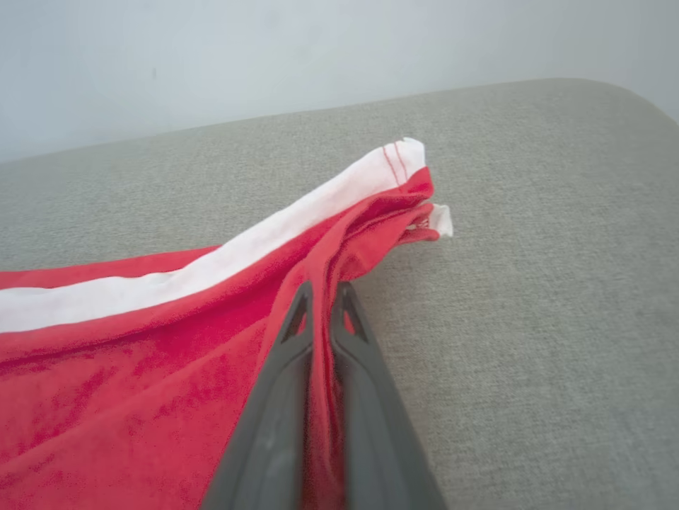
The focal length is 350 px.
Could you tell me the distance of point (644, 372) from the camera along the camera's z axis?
0.135m

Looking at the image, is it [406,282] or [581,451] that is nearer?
[581,451]

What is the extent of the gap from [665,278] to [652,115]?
0.172m

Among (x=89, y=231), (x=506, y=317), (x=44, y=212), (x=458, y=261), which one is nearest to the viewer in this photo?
(x=506, y=317)

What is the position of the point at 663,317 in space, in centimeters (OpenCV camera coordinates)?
(14.7, 2.8, 14.9)

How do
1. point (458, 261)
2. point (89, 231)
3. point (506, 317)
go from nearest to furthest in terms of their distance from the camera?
point (506, 317) → point (458, 261) → point (89, 231)

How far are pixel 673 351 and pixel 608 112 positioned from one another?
0.677 ft

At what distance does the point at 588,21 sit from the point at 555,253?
1.279 ft

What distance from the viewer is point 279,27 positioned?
396 mm

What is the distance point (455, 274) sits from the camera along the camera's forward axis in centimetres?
17.7

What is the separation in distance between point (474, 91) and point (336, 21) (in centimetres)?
18.3

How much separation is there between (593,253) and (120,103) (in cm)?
52.1

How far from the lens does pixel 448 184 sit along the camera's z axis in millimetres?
225

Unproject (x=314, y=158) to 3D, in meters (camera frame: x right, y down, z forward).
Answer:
(-0.019, -0.074, 0.271)

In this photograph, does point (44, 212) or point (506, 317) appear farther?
point (44, 212)

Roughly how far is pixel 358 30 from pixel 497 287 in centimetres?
35.9

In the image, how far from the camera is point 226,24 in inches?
15.33

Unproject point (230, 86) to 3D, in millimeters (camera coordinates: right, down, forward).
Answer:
(-134, -206, 435)

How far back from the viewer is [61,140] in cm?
46.5

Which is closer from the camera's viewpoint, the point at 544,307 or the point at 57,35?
the point at 544,307

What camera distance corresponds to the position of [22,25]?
1.220ft

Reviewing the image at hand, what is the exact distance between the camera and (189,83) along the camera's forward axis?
430 mm

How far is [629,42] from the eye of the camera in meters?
0.416
